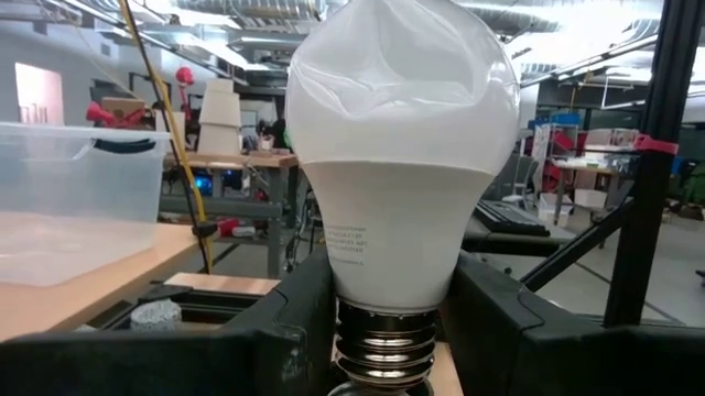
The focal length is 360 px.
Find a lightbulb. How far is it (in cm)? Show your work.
Position in the image: (402, 89)
Edges: (310, 182), (516, 121)
Apparent span = √((516 - 310)² + (182 - 121)²) = 215 px
Physical span ≈ 4.9 cm
Depth = focal length · physical span / apparent span = 360 · 4.9 / 215 = 8.2 cm
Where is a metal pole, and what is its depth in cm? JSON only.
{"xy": [681, 18], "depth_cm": 43.1}
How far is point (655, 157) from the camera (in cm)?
45.0
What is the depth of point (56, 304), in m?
0.490
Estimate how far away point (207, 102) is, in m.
2.029
